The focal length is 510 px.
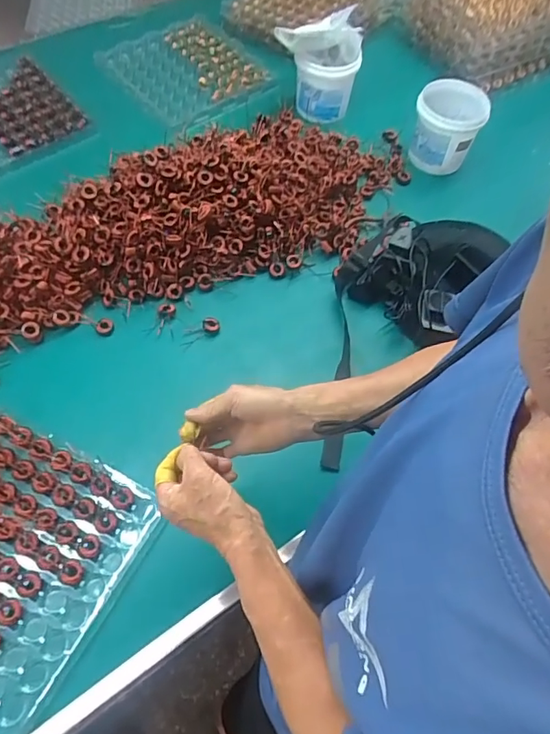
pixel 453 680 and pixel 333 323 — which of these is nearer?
pixel 453 680

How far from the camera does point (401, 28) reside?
1235 millimetres

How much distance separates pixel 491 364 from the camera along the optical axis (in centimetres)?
25.6

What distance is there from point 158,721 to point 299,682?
974mm

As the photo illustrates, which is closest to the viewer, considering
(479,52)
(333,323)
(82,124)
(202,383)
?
(202,383)

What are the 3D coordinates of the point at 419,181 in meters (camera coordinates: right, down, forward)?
(0.280, -0.359, 0.984)

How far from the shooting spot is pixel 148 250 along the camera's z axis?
2.561 feet

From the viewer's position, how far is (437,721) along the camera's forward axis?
21.3 centimetres

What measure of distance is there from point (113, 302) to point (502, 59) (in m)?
1.013

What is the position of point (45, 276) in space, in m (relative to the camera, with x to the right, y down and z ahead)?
(-0.344, -0.135, 0.758)

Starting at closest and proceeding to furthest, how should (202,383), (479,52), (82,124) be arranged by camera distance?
(202,383) < (82,124) < (479,52)

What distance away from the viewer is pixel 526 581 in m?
0.192

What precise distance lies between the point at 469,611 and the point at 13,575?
57.3cm

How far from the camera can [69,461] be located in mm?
669

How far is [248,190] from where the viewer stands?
84.8 centimetres

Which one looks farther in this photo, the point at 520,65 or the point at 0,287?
the point at 520,65

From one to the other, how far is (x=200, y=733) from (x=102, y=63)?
4.824 ft

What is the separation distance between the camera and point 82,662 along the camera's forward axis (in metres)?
0.561

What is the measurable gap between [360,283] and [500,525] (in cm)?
63.2

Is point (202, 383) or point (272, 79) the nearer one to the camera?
point (202, 383)

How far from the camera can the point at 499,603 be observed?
0.200m

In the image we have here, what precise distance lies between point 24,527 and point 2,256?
1.293ft

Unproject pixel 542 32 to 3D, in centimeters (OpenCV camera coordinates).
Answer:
(60.0, -75.1, 114.0)
